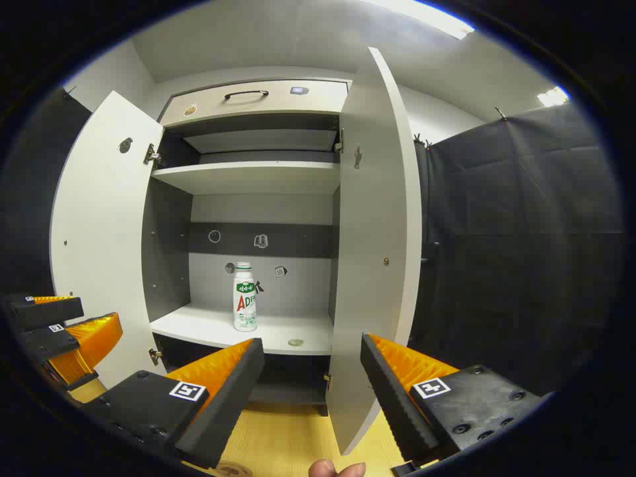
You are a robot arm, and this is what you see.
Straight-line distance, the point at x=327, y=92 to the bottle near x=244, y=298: 643 millimetres.
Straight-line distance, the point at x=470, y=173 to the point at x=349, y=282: 990 millimetres.
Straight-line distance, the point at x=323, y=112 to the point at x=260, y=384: 873 millimetres.
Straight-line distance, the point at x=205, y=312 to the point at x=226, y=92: 746 millimetres.
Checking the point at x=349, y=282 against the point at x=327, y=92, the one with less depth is the point at x=349, y=282.
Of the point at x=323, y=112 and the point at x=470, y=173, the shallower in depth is the point at x=323, y=112.
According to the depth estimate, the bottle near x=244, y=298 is 494 millimetres from the camera.
